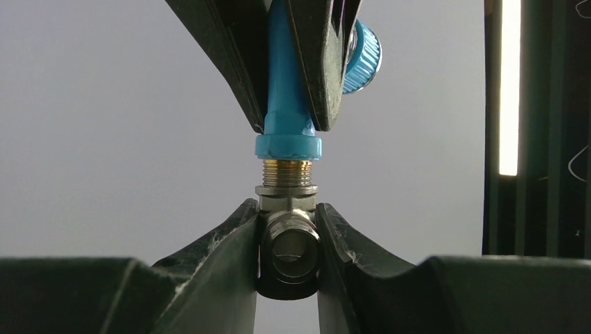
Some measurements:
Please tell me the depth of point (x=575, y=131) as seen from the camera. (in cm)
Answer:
113.0 centimetres
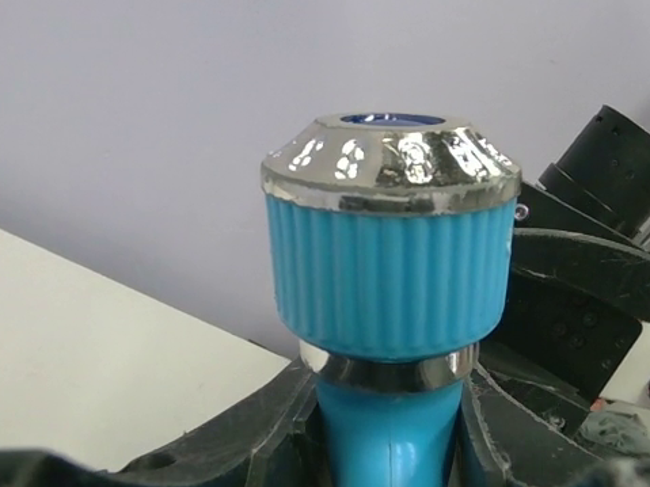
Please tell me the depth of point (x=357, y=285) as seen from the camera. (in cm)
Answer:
8.6 centimetres
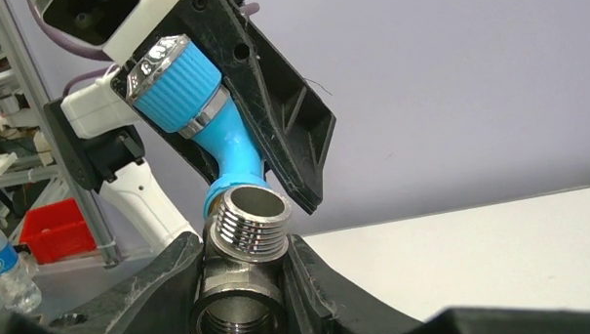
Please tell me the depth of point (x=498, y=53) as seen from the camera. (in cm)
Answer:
76.2 centimetres
